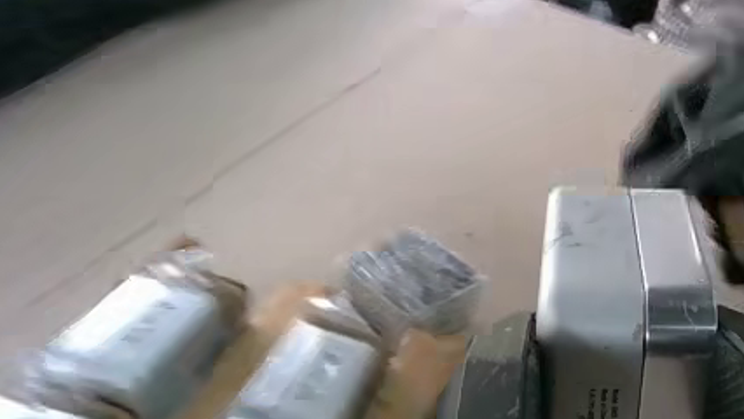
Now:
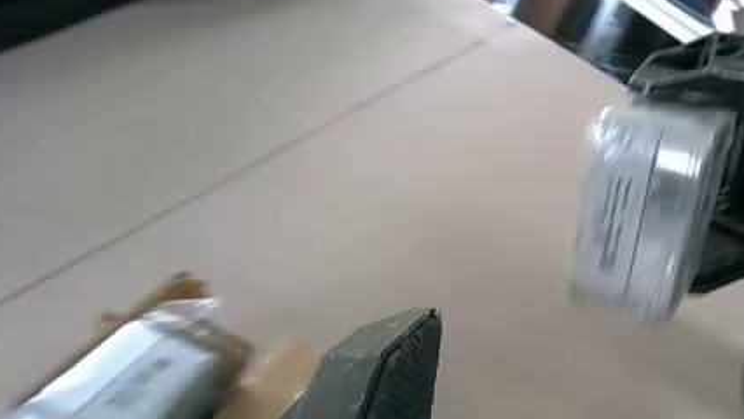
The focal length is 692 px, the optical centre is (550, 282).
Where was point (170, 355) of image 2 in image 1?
[172, 299]
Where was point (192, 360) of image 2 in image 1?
[195, 302]
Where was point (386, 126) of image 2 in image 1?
[377, 103]
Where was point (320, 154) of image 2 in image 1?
[316, 137]
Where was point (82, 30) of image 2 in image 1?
[85, 66]
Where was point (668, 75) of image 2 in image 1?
moved
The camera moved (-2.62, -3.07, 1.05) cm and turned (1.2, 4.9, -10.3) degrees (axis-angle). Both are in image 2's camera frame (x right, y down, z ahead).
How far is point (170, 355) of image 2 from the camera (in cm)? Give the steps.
In image 1: (172, 299)
Lens distortion: small
Corrected for the turn = (172, 299) rotated by (-1.2, -4.9, 10.3) degrees = (94, 238)
Disparity in y = 238 - 355 = -117 px
Pixels from centre = 238 - 282 = -44 px
Depth = (focal length × move down - pixels from centre × move ahead) / disparity = (692 × (-3.07) - (-44) × 1.05) / (-117) = (-2124.44 - (-46.2)) / (-117) = -2078.24 / (-117) = 17.8 cm
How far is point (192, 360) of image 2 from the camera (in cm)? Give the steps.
In image 1: (195, 302)
Lens distortion: small
Corrected for the turn = (195, 302) rotated by (-1.2, -4.9, 10.3) degrees = (118, 245)
Disparity in y = 245 - 360 = -115 px
Pixels from centre = 245 - 282 = -37 px
Depth = (focal length × move down - pixels from centre × move ahead) / disparity = (692 × (-3.07) - (-37) × 1.05) / (-115) = (-2124.44 - (-38.85)) / (-115) = -2085.59 / (-115) = 18.1 cm
